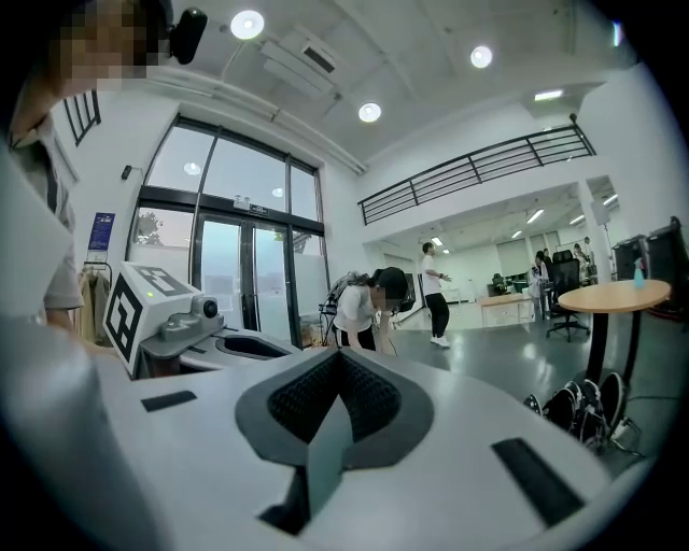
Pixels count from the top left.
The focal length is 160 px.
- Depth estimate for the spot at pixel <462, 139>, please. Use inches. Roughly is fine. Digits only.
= 108
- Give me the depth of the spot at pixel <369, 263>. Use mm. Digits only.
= 4659
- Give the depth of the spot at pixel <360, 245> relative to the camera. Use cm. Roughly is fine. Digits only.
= 444
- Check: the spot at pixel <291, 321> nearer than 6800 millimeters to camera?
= Yes
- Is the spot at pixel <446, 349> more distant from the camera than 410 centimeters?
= No
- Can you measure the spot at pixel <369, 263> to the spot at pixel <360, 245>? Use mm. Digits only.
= 600
